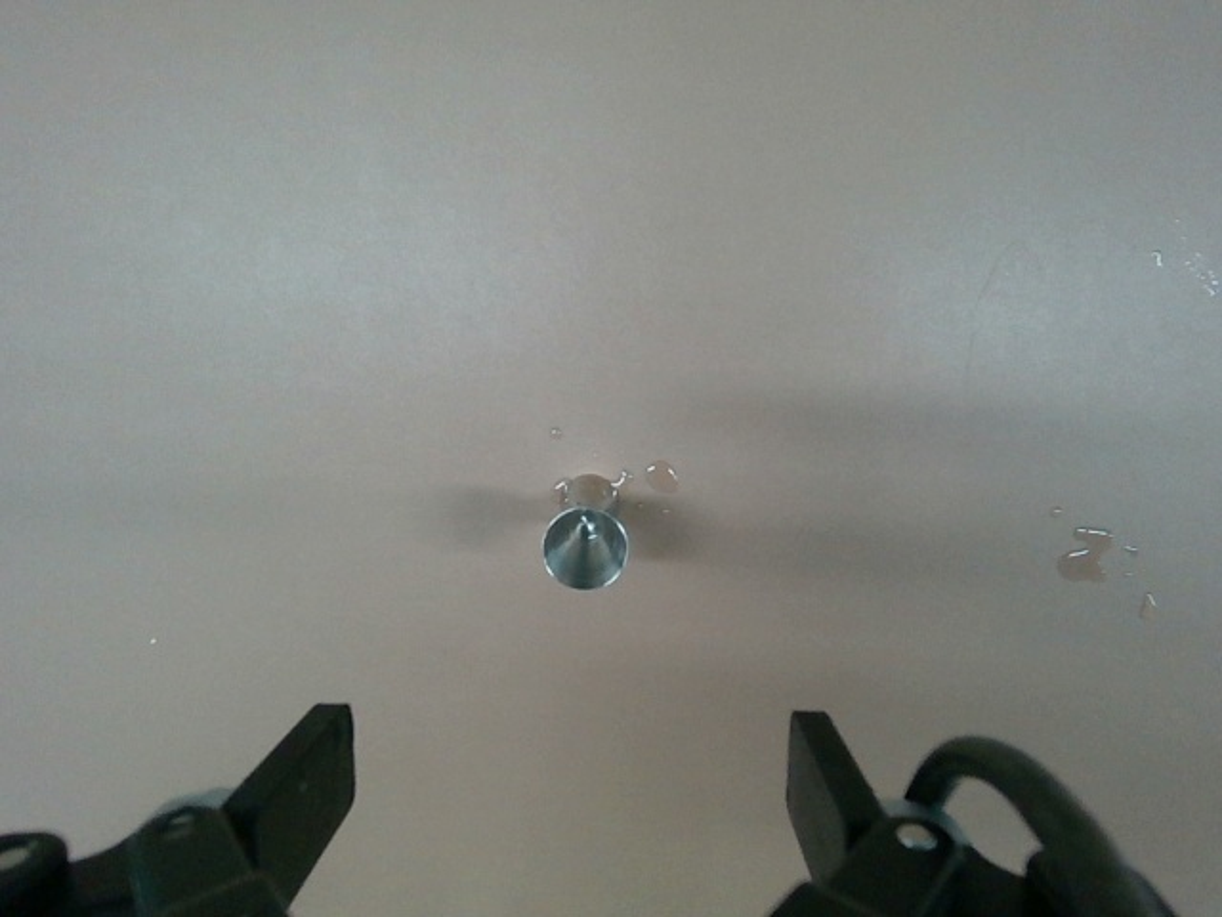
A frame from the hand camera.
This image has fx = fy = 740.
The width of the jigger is five centimetres.
